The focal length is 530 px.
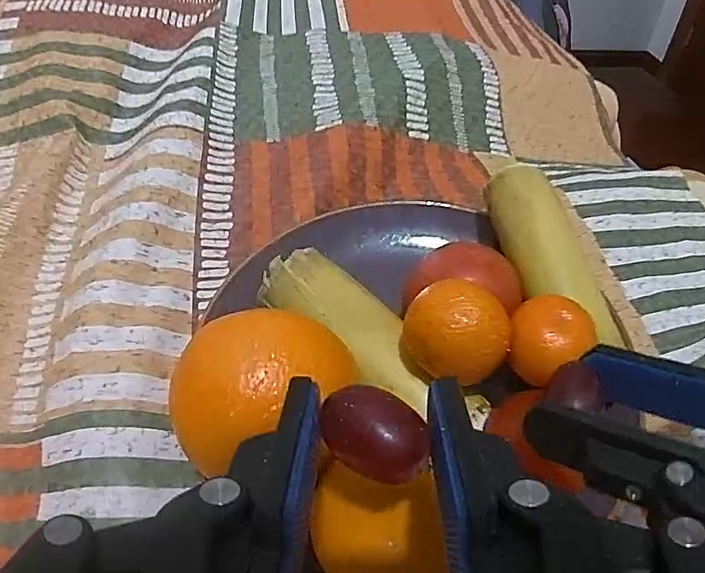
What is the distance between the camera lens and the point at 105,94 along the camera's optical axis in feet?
1.031

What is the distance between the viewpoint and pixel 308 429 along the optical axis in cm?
10.1

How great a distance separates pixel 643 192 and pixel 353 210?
0.673 ft

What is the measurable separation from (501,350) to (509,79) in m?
0.296

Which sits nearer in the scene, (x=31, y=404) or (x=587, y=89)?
(x=31, y=404)

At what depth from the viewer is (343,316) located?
20.4cm

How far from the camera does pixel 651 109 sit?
1.659m

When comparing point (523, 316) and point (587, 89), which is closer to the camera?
point (523, 316)

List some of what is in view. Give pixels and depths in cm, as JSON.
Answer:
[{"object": "striped patchwork blanket", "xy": [77, 220], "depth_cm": 26.9}, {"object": "dark plate", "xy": [367, 234], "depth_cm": 25.8}, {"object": "dark red grape", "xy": [373, 434], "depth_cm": 11.0}]

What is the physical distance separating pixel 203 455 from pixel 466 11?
460 millimetres

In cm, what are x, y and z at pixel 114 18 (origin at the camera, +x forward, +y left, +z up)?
(34.3, 18.9, 20.6)

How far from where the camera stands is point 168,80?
324mm

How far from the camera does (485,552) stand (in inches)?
2.75

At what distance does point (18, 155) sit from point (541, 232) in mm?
307

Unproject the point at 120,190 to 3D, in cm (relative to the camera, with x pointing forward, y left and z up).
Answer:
(26.6, 12.8, 5.1)

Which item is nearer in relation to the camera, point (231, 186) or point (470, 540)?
point (470, 540)

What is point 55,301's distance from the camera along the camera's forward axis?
0.784 feet

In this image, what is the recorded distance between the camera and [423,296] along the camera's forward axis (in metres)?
0.177
